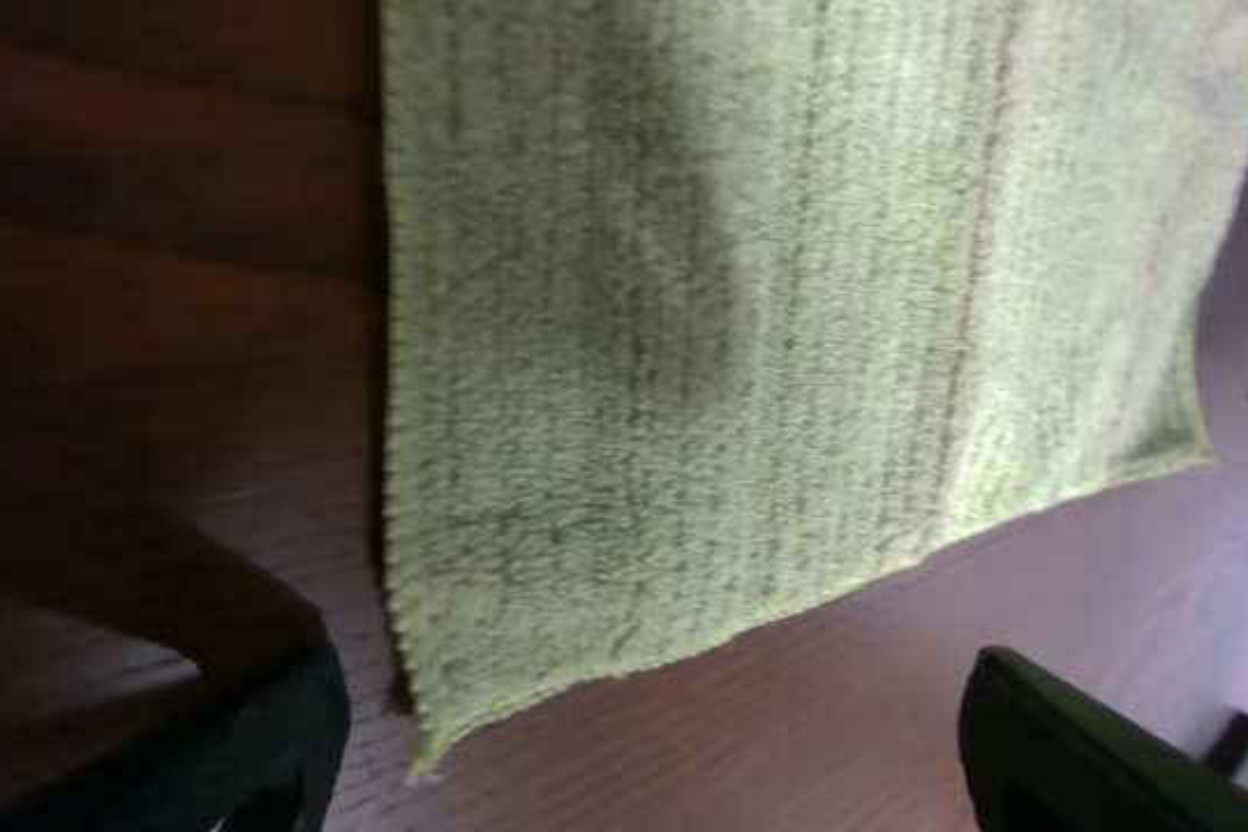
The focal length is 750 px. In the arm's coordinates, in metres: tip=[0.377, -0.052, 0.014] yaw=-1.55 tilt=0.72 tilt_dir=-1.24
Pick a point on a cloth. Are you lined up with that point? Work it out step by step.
Cloth: pixel (807, 232)
Spot straight below the gripper: (529, 603)
Gap right in the picture ≈ 0.059 m
Gap up in the picture ≈ 0.055 m
Picture right, in the arm's axes = (cos(yaw), sin(yaw)) = (cos(-1.55), sin(-1.55)) = (0.021, -1.000)
Picture up, in the arm's axes = (-sin(yaw), cos(yaw)) = (1.000, 0.021)
Move = gap right · picture right + gap up · picture up = 0.059 · (0.021, -1.000) + 0.055 · (1.000, 0.021) = (0.056, -0.058) m
Target = tip + move = (0.377, -0.052) + (0.056, -0.058) = (0.433, -0.110) m
Length of the move = √(0.056² + (-0.058)²) = 0.081 m
Lined up (within 0.02 m)? 0.081 ≥ 0.02, so no
